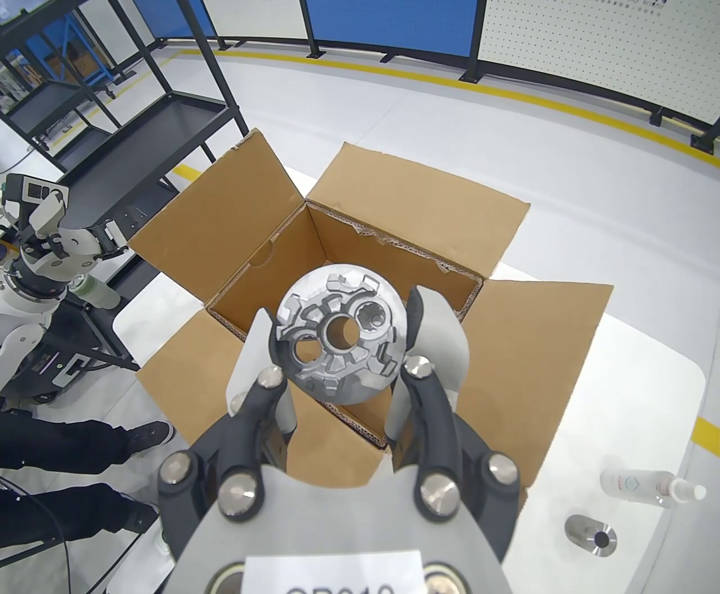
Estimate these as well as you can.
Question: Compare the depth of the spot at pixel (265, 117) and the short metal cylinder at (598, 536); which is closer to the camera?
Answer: Looks like the short metal cylinder at (598, 536).

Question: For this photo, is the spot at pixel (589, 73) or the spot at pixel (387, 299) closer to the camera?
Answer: That's the spot at pixel (387, 299).

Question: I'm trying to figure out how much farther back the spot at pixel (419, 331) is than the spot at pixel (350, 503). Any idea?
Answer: The spot at pixel (419, 331) sits 3.6 cm further back.

